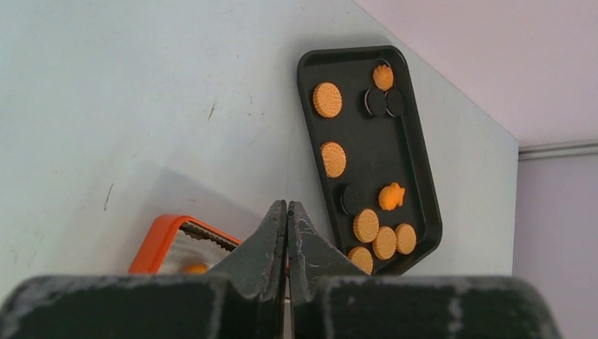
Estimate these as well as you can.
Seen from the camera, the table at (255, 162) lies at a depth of 44 cm.
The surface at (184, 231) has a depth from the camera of 37 cm.
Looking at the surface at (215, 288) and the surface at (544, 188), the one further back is the surface at (544, 188).
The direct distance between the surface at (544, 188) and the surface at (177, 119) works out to 89 cm.
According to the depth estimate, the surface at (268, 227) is 11 cm from the camera.
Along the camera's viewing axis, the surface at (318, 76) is 52 cm out.
